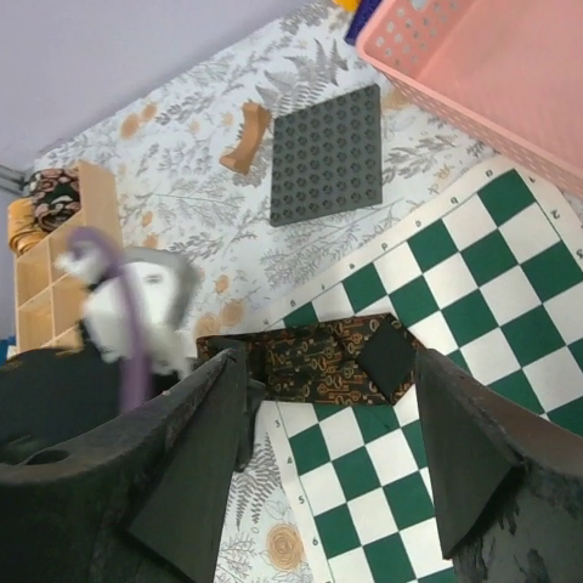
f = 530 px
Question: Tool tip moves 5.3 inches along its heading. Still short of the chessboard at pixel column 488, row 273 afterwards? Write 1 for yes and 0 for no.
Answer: 1

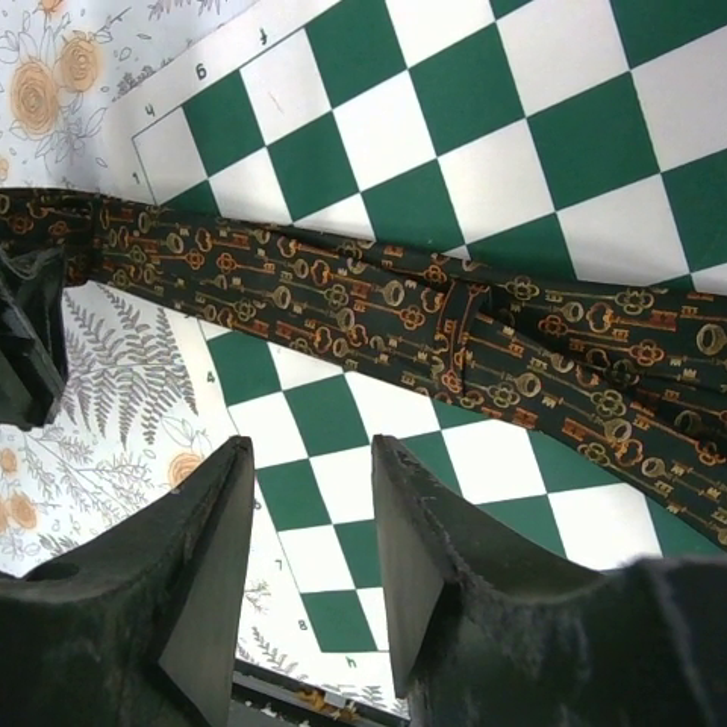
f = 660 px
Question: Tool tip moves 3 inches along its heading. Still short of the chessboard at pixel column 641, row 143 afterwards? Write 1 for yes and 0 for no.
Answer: 1

